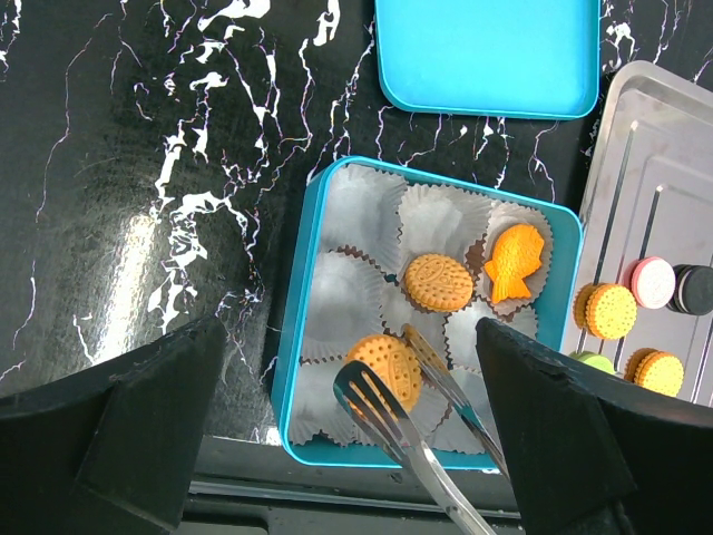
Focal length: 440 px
Answer with one object name: which is farther from the gripper's fingertips, the pink cookie located at (652,278) or the orange cookie located at (439,283)? -> The pink cookie
To land on the blue box located at (318,451), should the orange cookie located at (439,283) move up or down on screen? -> Down
Which side should the gripper move toward to increase its distance from the blue box located at (318,451)? -> Right
